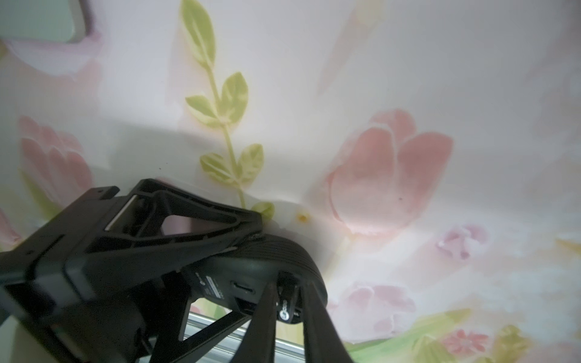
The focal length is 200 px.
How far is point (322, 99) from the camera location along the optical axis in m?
0.095

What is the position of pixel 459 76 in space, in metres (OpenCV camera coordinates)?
(0.070, -0.038, 0.082)

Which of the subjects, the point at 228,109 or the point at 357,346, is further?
the point at 357,346

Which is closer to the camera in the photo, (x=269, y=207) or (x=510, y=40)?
(x=510, y=40)

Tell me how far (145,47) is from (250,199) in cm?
9.1

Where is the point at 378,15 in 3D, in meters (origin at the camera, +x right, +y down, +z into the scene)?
(0.035, -0.059, 0.079)

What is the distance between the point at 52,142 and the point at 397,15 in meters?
0.216

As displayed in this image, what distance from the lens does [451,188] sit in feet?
0.335

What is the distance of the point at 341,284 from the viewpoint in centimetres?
14.5

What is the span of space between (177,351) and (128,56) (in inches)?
6.17

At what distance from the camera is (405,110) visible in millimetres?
91

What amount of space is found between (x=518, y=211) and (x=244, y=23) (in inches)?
6.13

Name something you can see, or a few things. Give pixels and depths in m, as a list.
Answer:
- receiver [285, 311]: 0.103 m

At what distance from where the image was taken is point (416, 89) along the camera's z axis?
87 millimetres

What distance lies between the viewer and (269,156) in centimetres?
11.3

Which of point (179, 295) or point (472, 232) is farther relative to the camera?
point (179, 295)

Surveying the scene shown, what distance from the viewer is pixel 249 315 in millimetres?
133

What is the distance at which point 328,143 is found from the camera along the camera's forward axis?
0.340 ft
